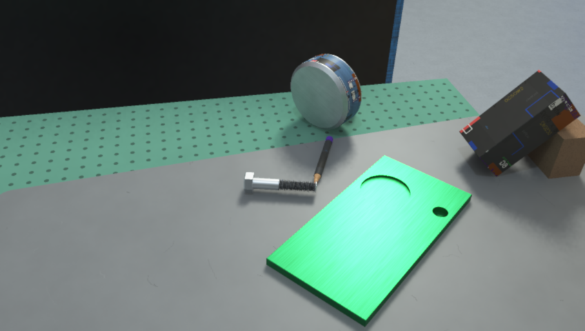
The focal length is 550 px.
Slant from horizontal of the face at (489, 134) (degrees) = 44
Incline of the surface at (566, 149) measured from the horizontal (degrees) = 90
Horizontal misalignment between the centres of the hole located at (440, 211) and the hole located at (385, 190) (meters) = 0.06
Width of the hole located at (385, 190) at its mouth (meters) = 0.05
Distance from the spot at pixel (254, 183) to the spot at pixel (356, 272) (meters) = 0.15
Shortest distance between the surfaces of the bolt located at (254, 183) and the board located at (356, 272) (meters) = 0.02
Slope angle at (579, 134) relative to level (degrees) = 1
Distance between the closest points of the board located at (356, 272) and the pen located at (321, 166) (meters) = 0.03
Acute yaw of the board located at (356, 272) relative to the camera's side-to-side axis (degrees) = 51
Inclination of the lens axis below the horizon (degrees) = 38
